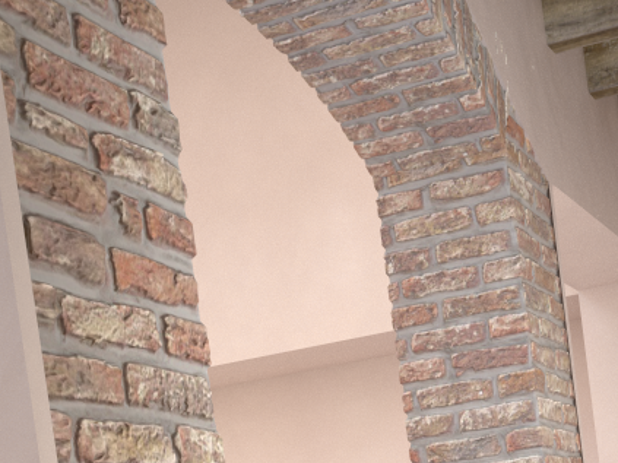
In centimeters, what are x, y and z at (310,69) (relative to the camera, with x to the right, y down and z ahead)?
(1, -39, 361)

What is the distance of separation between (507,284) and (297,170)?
3080 millimetres

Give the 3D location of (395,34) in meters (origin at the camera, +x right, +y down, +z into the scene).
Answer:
(0.22, -0.46, 3.46)

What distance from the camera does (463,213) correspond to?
12.5ft

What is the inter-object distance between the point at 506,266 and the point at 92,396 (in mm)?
2146

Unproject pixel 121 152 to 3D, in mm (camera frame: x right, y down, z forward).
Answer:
(-252, -97, 1955)

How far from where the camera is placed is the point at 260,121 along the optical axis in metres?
6.84

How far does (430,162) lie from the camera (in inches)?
152

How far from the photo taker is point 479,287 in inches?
148

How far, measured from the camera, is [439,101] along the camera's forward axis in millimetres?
3687

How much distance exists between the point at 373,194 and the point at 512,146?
8.83 ft

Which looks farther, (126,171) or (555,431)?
(555,431)

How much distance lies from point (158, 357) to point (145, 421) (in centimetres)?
11

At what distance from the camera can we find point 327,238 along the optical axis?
659 centimetres

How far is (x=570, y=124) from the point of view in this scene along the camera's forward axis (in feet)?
14.9

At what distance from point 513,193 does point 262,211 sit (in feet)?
10.1

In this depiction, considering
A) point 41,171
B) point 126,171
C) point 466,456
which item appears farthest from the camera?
point 466,456

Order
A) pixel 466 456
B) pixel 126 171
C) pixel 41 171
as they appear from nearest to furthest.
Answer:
pixel 41 171
pixel 126 171
pixel 466 456

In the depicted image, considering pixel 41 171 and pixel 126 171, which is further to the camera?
pixel 126 171

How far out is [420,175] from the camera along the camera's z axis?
3878 millimetres

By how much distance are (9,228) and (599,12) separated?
3.05 meters

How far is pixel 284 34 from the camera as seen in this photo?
3.47 m
